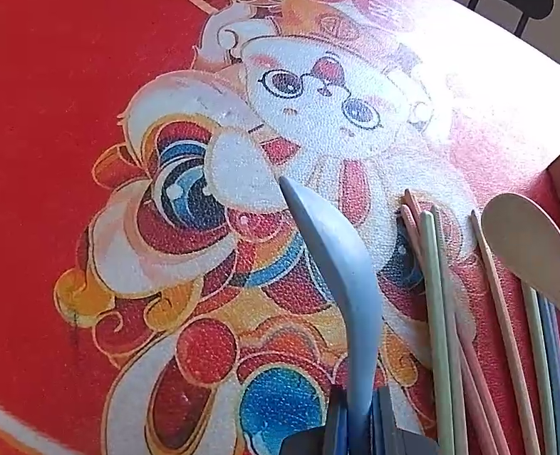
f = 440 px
Prompt: Given 300 millimetres, is the surface at (144, 267) nearer the camera than that?
Response: yes

Prompt: Looking at this photo, what's the depth of the surface at (486, 13)? Answer in a sentence.
Response: By my estimate, the surface at (486, 13) is 1089 millimetres from the camera.

Prompt: Checking: how far is the surface at (422, 187) from my camera right now? Answer in a sentence.
Response: Along the camera's viewing axis, the surface at (422, 187) is 254 millimetres out.

Prompt: Quick one: depth of the blue spoon at (343, 267)? Answer in a sentence.
Response: The blue spoon at (343, 267) lies at roughly 112 millimetres from the camera.

Prompt: Out of the surface at (372, 309) and the surface at (105, 349), which one is the farther away? Answer in a sentence.
Response: Between the surface at (372, 309) and the surface at (105, 349), the greater distance from the camera belongs to the surface at (105, 349).

Prompt: hey which is further back, the surface at (480, 313) or the surface at (1, 358)
Answer in a sentence.
Response: For the surface at (480, 313) versus the surface at (1, 358), the deeper object is the surface at (480, 313).

